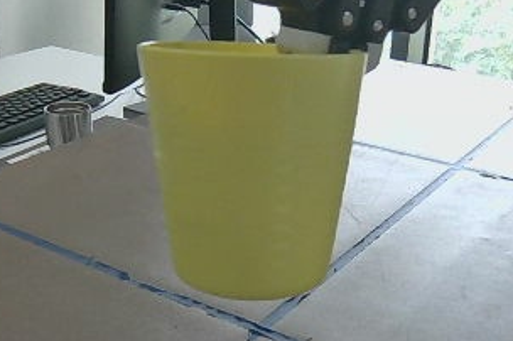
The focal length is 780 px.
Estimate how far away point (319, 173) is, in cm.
31.1
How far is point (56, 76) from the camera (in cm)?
148.1
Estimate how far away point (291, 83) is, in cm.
28.7
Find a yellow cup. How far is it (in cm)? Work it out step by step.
Location: (250, 119)
Opposite edges: (157, 170), (345, 170)
Size in pixels = 345 - 157 = 188 px
Actual size ≈ 7.6 cm
Distance = focal length * actual size / size in pixels = 780 * 7.6 / 188 = 31.5 cm
